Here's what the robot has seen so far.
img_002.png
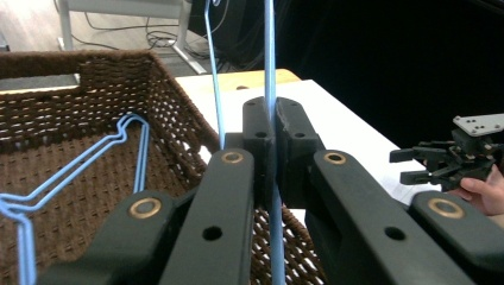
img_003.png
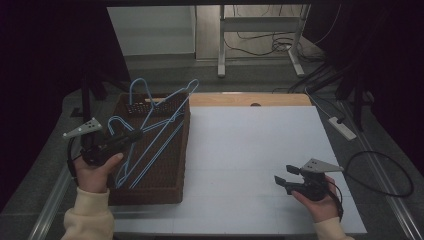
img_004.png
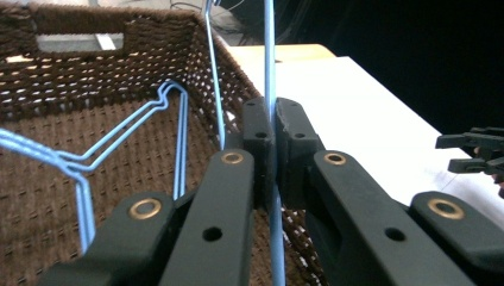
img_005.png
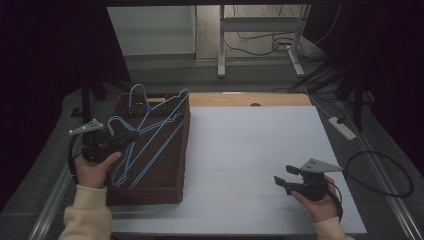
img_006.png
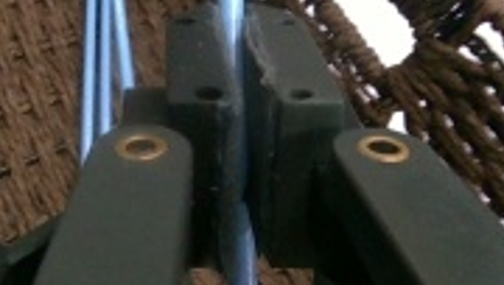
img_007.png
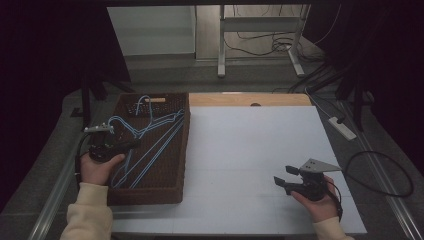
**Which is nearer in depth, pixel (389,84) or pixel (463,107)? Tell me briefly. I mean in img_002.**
Pixel (389,84) and pixel (463,107) differ in depth, and the closer of them is pixel (463,107).

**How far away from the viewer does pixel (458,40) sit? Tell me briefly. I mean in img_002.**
In camera coordinates, pixel (458,40) has a depth of 38.7 in.

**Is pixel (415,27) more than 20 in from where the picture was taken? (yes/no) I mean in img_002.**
Yes

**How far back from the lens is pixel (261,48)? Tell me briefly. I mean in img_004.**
The camera sees pixel (261,48) at a depth of 25.1 in.

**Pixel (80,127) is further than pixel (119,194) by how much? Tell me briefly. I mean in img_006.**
Pixel (80,127) is farther from the camera than pixel (119,194) by 6.4 in.

